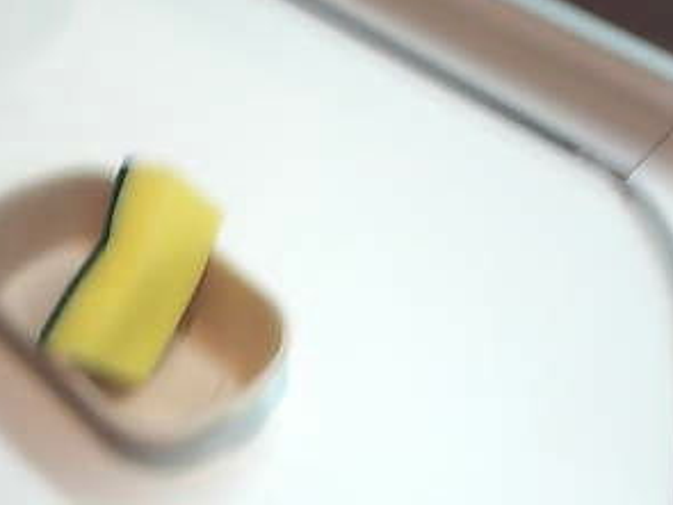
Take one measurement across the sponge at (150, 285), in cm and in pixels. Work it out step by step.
Physical span ≈ 5.9 cm
Edge pixels: (87, 254), (189, 304)
Apparent span = sqrt((189 - 87)^2 + (304 - 254)^2) = 114 px
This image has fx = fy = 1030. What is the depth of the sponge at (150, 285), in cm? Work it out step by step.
Distance = focal length * physical span / apparent span = 1030 * 5.9 / 114 = 53.3 cm
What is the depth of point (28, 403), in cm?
54.2
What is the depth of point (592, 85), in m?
0.771
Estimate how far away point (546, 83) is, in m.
0.770
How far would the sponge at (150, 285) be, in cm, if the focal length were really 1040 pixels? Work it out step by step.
Distance = focal length * physical span / apparent span = 1040 * 5.9 / 114 = 53.8 cm
